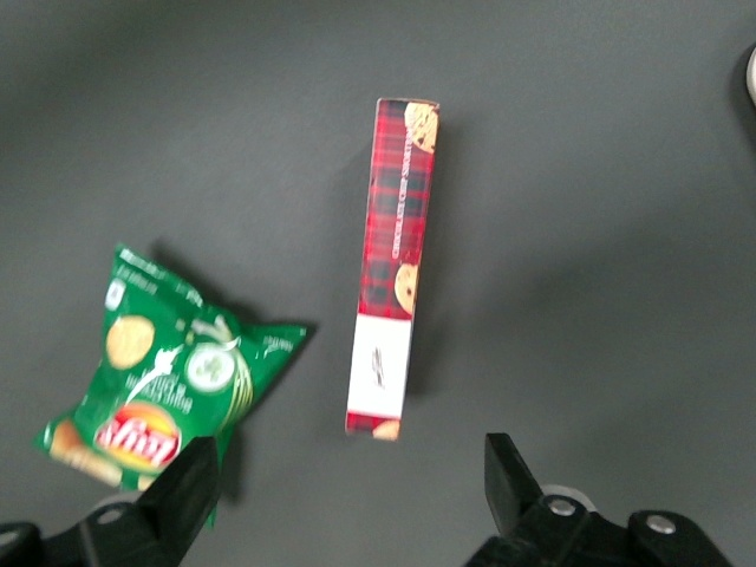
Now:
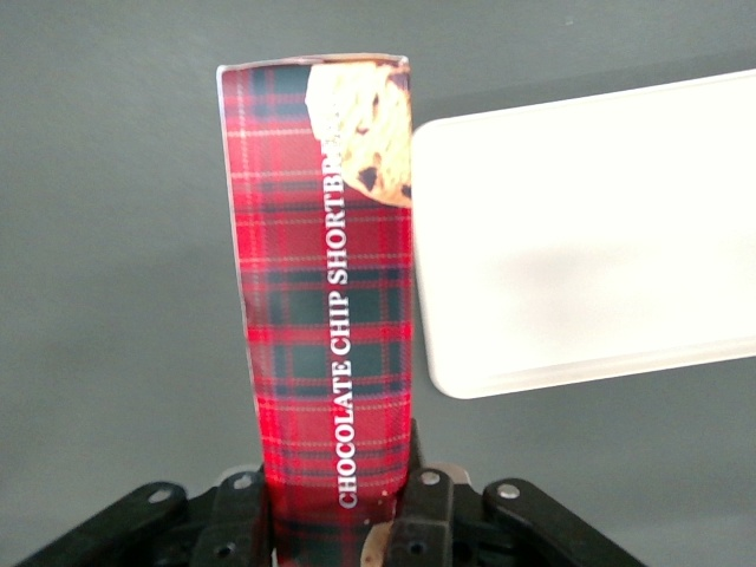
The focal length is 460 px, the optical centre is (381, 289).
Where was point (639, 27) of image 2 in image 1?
out of view
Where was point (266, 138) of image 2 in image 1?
moved
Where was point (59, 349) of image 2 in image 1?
[406, 422]
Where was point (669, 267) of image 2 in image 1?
out of view
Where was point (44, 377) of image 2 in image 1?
[397, 456]
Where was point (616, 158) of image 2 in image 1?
out of view
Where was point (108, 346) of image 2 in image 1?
[454, 404]
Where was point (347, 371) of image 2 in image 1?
moved
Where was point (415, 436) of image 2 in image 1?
on the gripper
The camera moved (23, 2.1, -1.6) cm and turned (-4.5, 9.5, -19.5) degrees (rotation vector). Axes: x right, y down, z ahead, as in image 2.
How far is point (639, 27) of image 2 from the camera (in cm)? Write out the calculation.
Match in image 1: out of view, so can't triangulate
Estimated depth ~ 38.6 cm
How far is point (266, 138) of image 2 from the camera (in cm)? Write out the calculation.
Match in image 1: it moved, so can't triangulate
Estimated depth ~ 9.6 cm
